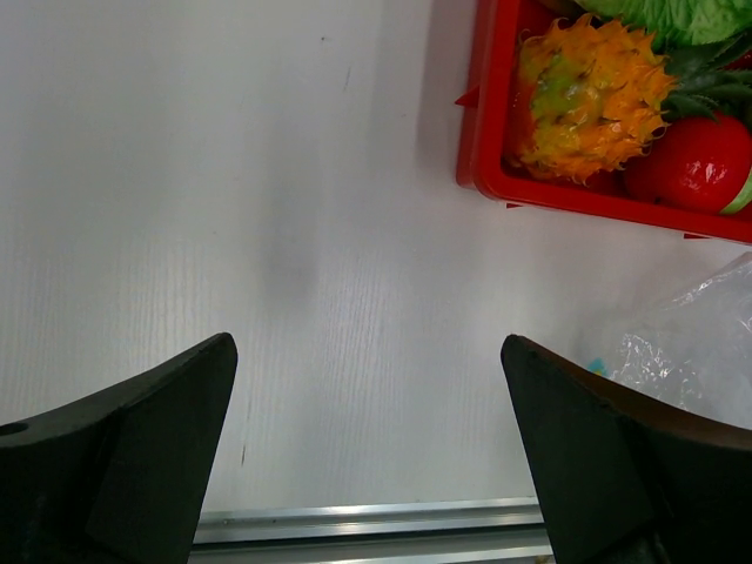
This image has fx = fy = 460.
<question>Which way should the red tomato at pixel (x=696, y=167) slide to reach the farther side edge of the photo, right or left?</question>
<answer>left</answer>
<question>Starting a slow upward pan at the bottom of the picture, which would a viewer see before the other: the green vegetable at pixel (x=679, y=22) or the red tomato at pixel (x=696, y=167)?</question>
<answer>the red tomato</answer>
